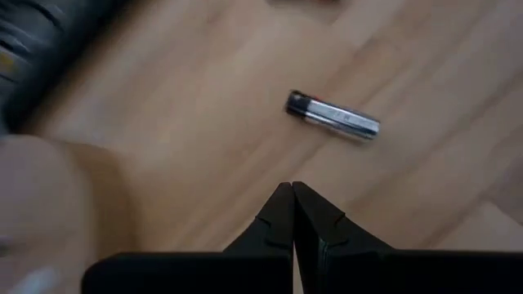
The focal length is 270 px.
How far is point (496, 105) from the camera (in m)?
0.126
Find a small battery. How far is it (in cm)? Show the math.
Position in the image: (349, 122)
Endpoints: (287, 100), (378, 132)
Apparent size = sqrt((378 - 287)**2 + (132 - 100)**2) = 96 px
Actual size ~ 5.0 cm
Depth = focal length * actual size / apparent size = 270 * 5.0 / 96 = 14.1 cm
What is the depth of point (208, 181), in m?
0.163
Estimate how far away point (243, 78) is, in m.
0.167
